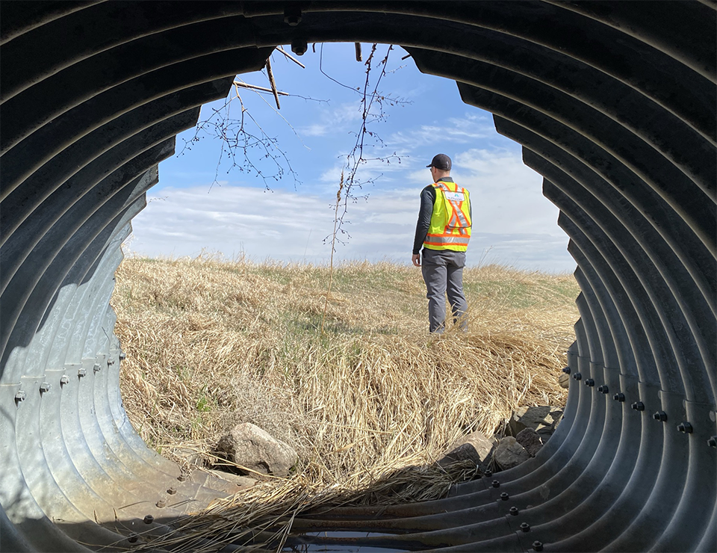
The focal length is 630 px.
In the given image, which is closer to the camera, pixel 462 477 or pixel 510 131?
pixel 510 131

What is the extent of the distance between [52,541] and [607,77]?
11.1ft

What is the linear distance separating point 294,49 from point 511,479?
135 inches

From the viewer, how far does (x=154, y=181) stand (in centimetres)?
384

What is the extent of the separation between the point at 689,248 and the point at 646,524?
4.45 ft

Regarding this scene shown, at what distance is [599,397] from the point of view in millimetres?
4074

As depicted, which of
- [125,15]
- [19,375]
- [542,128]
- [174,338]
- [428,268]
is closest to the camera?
[125,15]

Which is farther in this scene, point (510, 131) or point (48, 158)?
point (510, 131)

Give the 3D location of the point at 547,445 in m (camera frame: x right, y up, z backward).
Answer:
(1.38, -1.23, -4.58)

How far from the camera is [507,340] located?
7.04 meters

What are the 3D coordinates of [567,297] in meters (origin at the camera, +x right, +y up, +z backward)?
(4.07, -0.40, -12.20)

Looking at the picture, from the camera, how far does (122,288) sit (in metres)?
8.66

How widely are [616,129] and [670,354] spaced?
3.82 feet

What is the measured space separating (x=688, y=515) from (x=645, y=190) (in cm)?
139

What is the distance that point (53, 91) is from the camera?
2.35 meters

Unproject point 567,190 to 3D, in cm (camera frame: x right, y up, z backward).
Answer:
(112, 46, -339)

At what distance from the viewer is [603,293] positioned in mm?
3822

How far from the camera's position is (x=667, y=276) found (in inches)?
107

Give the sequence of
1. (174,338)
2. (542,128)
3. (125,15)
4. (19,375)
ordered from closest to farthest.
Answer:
1. (125,15)
2. (542,128)
3. (19,375)
4. (174,338)

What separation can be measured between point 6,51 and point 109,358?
10.3 feet

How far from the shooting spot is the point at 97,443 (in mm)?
4500

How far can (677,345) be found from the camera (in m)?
2.86
